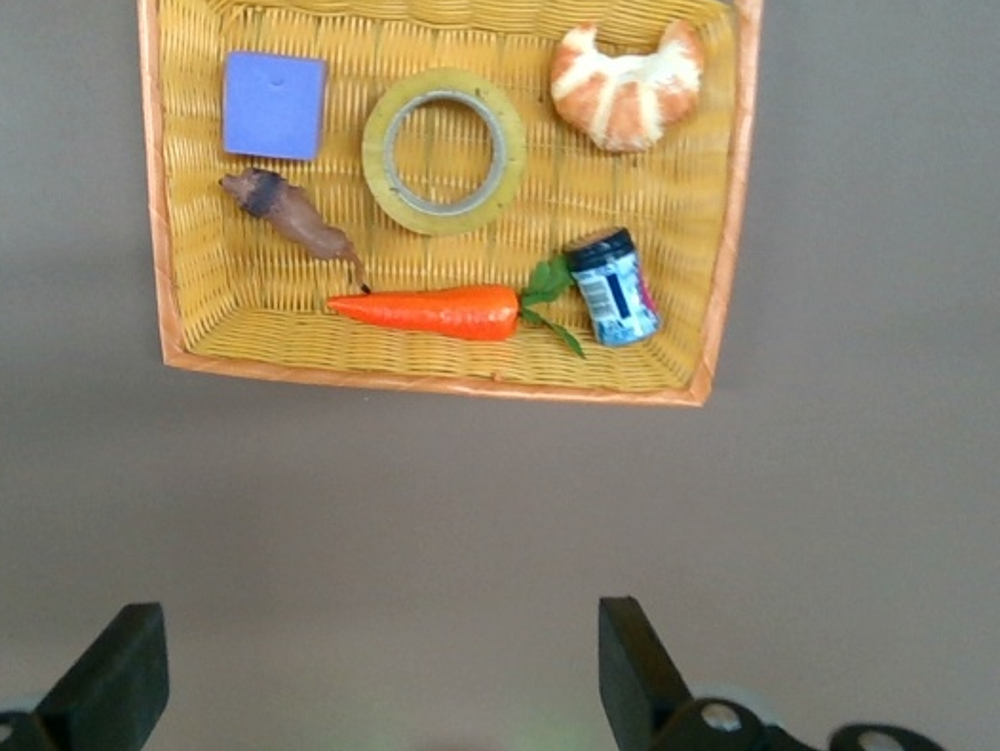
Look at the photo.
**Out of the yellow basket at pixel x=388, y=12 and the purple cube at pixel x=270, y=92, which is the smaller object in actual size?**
The purple cube.

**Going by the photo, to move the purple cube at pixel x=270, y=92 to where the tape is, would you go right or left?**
Right.

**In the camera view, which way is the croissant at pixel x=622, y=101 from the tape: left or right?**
Right.

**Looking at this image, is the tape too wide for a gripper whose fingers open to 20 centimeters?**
No.

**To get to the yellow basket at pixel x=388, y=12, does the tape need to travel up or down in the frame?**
Up.

